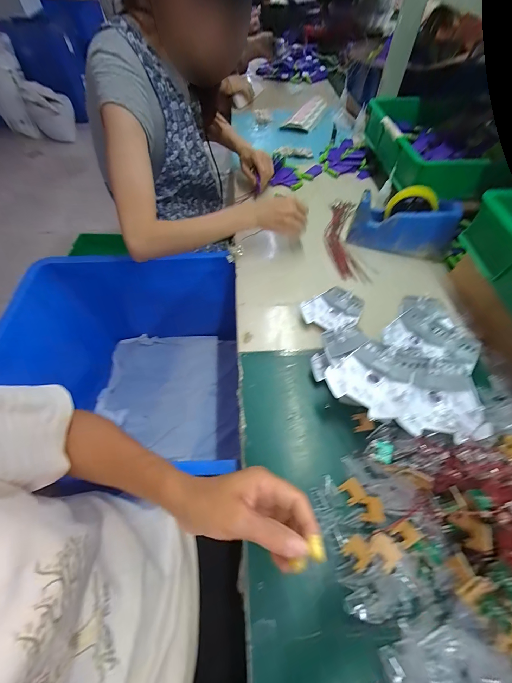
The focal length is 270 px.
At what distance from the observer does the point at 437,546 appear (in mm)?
303

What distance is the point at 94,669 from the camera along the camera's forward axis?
25.4 cm

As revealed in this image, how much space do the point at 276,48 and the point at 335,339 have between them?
1.337 metres

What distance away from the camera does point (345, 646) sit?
0.899 feet

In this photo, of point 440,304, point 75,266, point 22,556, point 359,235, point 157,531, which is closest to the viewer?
point 22,556

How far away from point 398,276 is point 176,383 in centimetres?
67.2

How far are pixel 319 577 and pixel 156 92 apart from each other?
75.5cm

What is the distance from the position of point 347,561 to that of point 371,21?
6.840 feet

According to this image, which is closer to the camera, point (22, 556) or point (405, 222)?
point (22, 556)

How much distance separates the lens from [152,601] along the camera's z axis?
0.336 metres

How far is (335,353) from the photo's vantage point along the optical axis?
0.416 m

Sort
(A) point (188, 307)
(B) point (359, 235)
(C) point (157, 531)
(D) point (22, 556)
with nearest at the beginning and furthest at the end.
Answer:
(D) point (22, 556) → (C) point (157, 531) → (B) point (359, 235) → (A) point (188, 307)

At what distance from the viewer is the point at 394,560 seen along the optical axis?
28.1 cm

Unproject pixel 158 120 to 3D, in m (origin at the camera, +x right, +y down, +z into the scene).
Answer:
(-0.182, -0.413, 0.505)

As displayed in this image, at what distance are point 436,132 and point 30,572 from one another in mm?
1040

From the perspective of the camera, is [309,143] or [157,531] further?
[309,143]

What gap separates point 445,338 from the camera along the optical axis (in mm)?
441

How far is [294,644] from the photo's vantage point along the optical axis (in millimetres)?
277

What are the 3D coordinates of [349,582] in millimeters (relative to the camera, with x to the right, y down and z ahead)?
(103, 266, 298)

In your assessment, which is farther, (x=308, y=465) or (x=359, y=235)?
(x=359, y=235)

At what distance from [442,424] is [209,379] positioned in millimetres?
636

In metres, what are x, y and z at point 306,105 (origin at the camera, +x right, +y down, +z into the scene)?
(0.170, -0.793, 0.909)

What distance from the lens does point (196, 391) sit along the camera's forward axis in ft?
2.718
